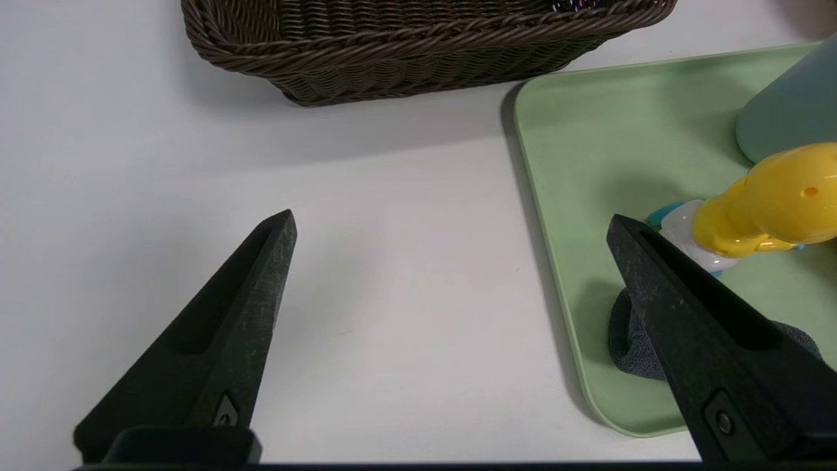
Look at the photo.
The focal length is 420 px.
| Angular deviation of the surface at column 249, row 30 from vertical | 13° |
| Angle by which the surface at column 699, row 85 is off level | 0° |
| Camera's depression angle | 72° |
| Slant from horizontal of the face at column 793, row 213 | 72° |
